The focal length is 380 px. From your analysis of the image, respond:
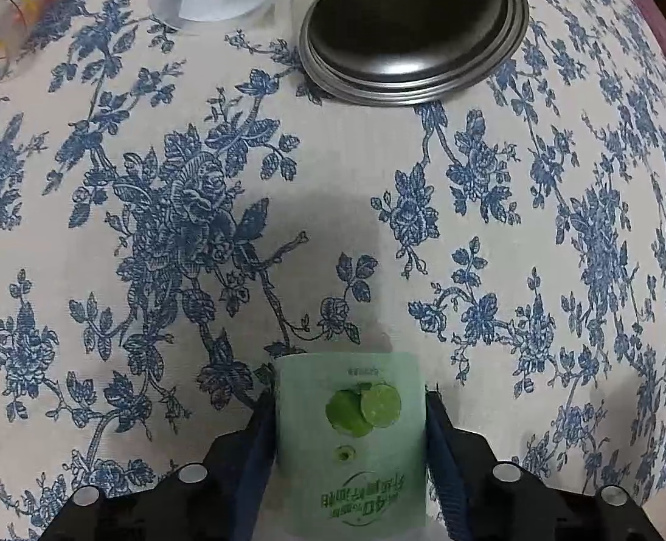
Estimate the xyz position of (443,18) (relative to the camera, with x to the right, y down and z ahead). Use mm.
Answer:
(49, -120, 141)

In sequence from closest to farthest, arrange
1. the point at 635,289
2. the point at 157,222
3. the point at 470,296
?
the point at 157,222
the point at 470,296
the point at 635,289

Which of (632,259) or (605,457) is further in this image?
(632,259)

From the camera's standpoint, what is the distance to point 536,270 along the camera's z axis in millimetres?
169

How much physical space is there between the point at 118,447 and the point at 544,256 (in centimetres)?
21.5

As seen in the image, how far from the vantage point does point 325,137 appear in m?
0.15

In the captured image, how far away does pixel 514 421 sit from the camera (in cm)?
15.4

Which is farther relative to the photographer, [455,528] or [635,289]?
[635,289]

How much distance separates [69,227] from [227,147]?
73mm

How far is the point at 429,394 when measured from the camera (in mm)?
110

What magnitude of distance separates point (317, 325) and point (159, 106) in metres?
0.12

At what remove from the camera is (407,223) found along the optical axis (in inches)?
6.16

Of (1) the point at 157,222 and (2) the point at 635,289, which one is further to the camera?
(2) the point at 635,289

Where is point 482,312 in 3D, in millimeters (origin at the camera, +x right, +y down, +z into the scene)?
(67, 18, 159)

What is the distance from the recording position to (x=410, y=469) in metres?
0.09

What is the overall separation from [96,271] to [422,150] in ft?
0.49

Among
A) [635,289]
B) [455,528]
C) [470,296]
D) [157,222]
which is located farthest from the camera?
[635,289]

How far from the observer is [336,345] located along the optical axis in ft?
0.46

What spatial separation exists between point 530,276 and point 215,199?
15.0 centimetres

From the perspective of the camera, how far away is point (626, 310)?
18.7cm

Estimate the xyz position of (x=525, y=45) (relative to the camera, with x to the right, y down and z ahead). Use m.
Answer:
(0.131, -0.163, 0.203)

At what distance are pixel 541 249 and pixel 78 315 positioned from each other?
0.21m

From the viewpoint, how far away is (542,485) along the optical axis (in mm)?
63
